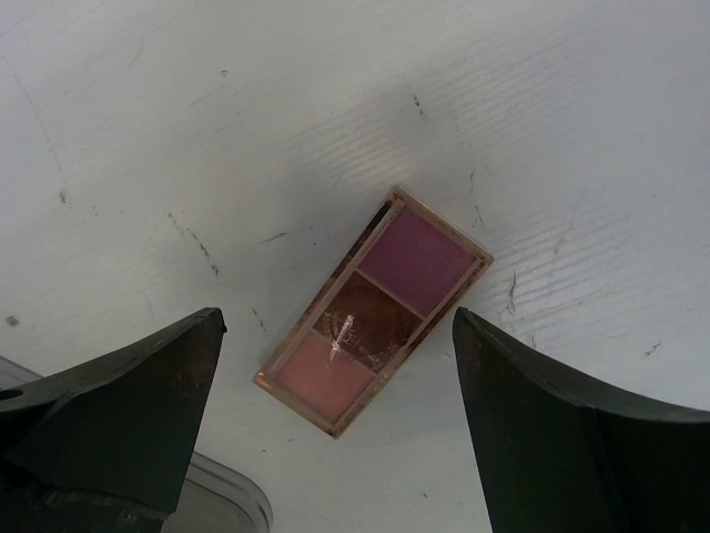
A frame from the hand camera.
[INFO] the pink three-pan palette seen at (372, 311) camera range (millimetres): 179
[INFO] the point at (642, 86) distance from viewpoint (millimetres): 146
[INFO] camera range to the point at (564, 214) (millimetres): 161
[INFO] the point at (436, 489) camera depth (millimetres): 204
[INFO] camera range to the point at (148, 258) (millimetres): 191
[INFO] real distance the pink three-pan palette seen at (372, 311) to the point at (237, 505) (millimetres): 124
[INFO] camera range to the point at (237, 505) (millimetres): 214
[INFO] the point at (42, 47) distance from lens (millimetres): 171
